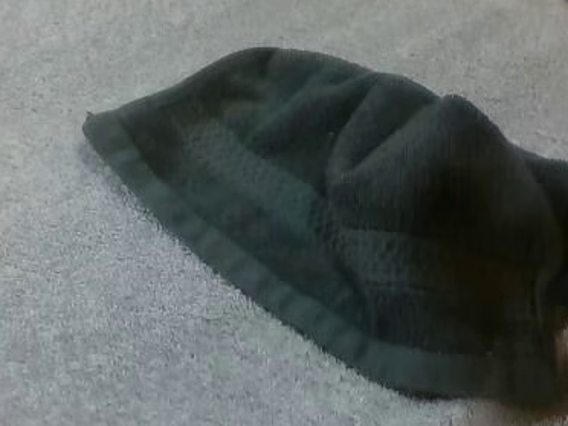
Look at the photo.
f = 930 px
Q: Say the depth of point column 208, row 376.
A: roughly 43.4 centimetres
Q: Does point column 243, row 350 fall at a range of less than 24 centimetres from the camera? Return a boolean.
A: false
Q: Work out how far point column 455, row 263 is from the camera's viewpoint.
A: roughly 44.8 centimetres
